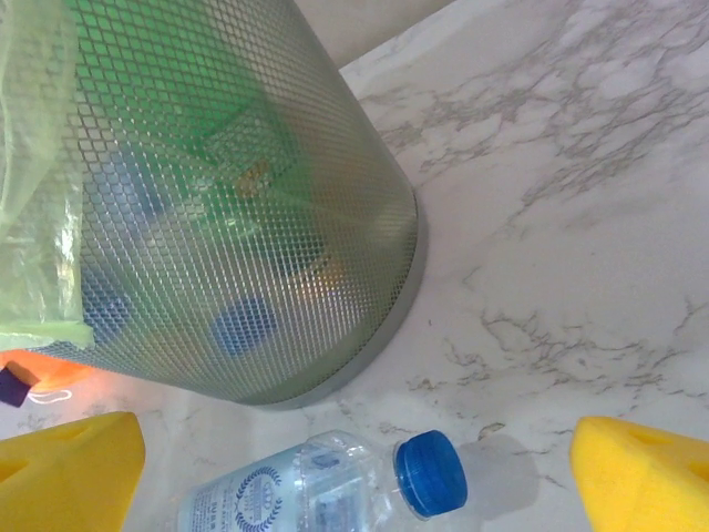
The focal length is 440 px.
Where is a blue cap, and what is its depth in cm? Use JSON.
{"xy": [427, 462], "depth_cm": 17.8}
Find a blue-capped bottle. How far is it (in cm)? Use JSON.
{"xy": [336, 482], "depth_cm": 19.1}
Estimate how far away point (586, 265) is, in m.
0.224
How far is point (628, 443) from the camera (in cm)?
7.6
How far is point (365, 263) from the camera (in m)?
0.236
